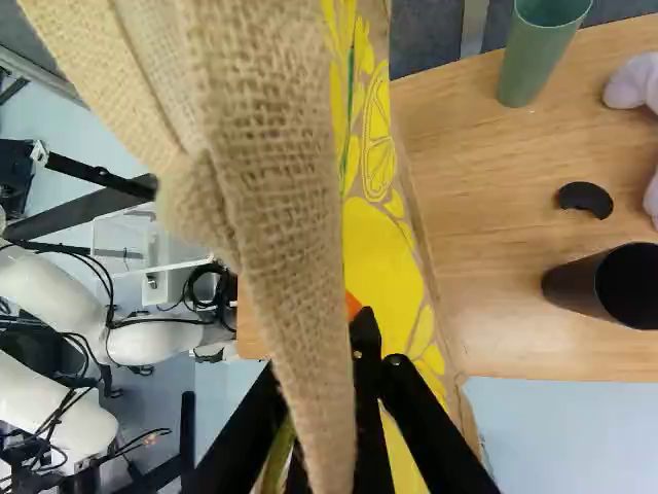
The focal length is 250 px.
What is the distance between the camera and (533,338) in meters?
0.396

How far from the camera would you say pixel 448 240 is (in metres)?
0.458

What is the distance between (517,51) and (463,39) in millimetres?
192

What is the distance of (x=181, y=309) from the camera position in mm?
849

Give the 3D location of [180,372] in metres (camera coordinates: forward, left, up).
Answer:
(1.617, 1.047, -0.755)

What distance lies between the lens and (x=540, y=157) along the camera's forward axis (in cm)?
42.2

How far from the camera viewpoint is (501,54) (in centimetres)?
46.3

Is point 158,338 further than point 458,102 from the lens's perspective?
Yes

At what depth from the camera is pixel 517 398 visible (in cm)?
93.1

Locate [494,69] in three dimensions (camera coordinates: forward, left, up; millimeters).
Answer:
(465, -300, 364)

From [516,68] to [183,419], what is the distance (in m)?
2.130

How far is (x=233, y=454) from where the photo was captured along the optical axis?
85 mm

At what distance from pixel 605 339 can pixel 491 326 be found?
154 mm

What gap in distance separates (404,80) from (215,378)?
5.674 ft

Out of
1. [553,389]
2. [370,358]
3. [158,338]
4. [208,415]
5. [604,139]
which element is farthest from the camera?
[208,415]

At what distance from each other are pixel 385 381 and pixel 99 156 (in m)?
3.002

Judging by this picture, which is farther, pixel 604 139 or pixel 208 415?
pixel 208 415

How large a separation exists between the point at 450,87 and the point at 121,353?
927 mm

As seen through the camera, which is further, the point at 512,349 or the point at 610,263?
the point at 512,349

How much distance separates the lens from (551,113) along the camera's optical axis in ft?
1.386

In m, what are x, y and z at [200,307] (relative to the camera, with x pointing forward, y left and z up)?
(0.880, 0.493, -0.177)

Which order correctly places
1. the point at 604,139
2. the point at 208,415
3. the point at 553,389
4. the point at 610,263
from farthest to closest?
1. the point at 208,415
2. the point at 553,389
3. the point at 604,139
4. the point at 610,263

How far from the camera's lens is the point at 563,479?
0.861m
